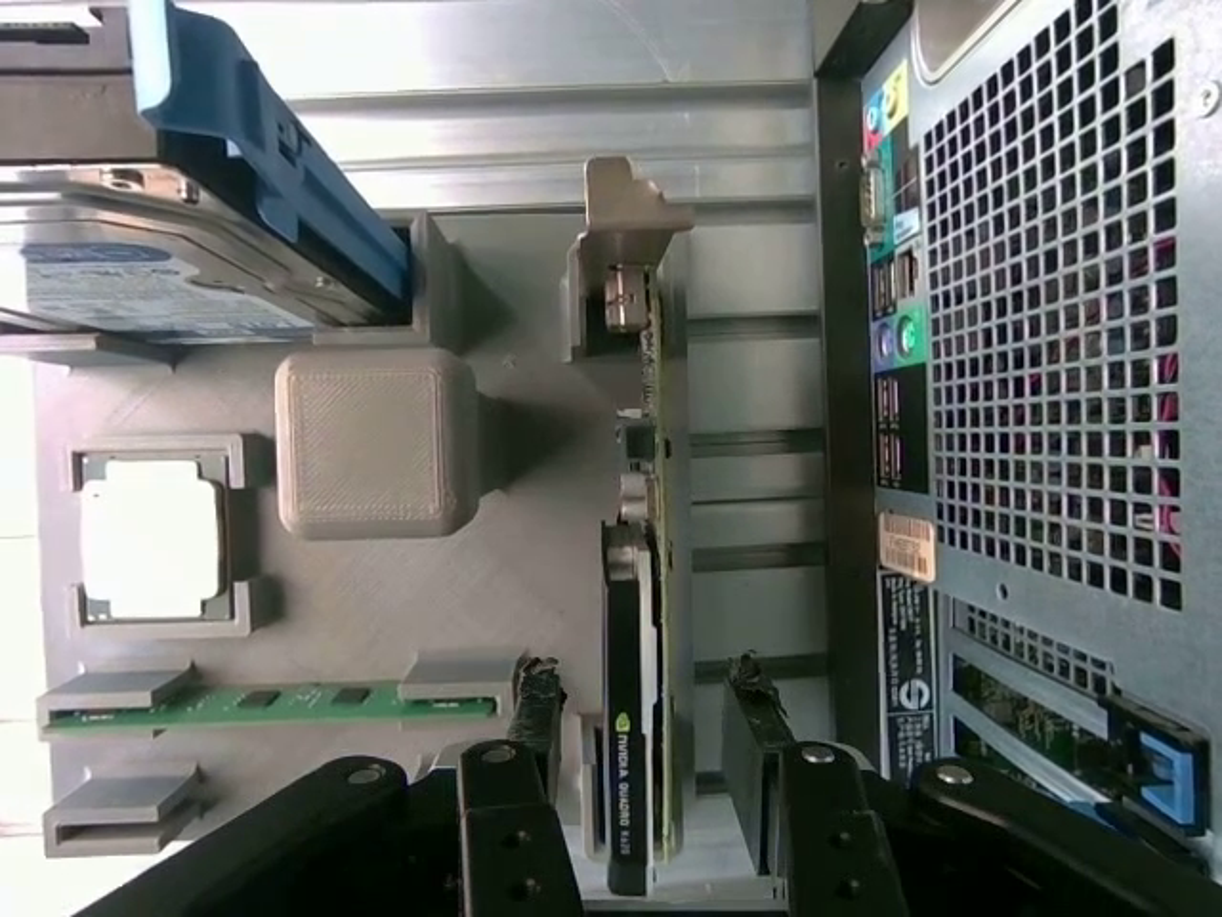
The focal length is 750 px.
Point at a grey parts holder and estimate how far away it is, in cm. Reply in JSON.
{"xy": [375, 421], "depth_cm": 11.3}
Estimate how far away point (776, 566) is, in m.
0.263
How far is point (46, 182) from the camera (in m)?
0.104
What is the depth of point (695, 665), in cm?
26.4
